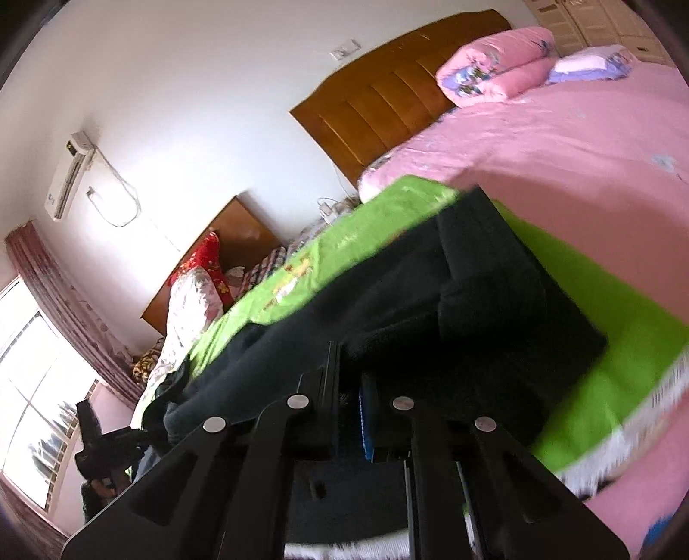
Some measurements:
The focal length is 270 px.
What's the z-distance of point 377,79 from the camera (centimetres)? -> 118 centimetres
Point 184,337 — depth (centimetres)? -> 141 centimetres
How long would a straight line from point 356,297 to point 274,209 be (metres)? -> 1.59 metres
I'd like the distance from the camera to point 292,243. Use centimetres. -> 165 centimetres
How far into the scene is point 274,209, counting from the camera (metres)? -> 1.65 metres
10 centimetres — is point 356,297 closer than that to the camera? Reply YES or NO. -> NO
